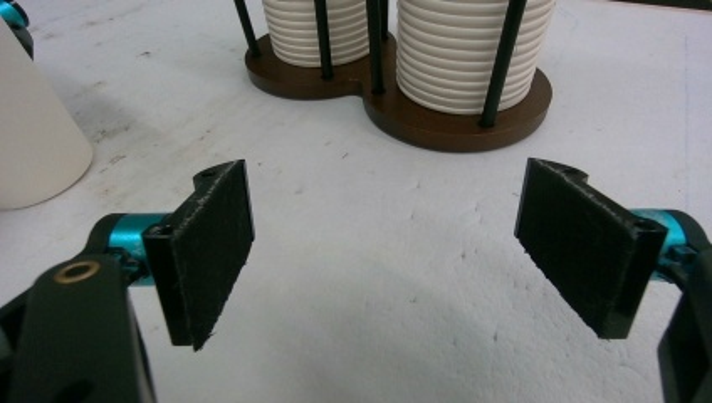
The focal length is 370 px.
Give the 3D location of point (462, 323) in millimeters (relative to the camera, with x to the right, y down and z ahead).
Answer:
(37, 42, 125)

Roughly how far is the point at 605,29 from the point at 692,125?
12.5 centimetres

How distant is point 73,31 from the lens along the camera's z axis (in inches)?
13.80

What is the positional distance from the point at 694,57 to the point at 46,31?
1.769ft

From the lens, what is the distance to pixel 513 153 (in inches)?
7.21

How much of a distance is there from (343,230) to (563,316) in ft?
0.285

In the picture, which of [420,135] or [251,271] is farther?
[420,135]

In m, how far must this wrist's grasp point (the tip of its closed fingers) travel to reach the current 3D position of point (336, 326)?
0.043

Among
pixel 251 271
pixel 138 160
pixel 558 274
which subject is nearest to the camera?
pixel 558 274

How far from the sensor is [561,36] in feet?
0.891

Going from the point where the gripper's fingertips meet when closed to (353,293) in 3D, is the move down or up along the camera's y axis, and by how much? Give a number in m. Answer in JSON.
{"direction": "down", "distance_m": 0.028}

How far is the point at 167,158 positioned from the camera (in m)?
0.199

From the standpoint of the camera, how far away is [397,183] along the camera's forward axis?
0.174 meters

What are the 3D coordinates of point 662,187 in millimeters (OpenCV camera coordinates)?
(136, -6, 161)

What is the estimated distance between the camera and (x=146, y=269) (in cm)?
7.3

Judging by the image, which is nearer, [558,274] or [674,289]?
[558,274]

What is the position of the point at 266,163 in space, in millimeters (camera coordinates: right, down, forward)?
(-47, -19, 191)

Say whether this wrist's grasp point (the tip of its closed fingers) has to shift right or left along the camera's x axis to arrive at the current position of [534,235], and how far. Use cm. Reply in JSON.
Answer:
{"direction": "right", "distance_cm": 4.1}

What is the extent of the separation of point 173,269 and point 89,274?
0.042 ft

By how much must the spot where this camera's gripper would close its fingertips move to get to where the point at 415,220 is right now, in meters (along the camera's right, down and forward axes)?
(0.017, 0.002, 0.045)

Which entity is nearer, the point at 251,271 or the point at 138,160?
the point at 251,271

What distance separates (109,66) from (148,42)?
4.4cm

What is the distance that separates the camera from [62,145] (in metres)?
0.181

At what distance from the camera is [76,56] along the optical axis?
0.307 m

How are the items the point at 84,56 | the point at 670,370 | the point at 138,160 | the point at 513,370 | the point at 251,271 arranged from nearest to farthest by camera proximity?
the point at 670,370 < the point at 513,370 < the point at 251,271 < the point at 138,160 < the point at 84,56

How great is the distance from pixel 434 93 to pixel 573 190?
11.6 centimetres

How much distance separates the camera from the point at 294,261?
0.481 feet
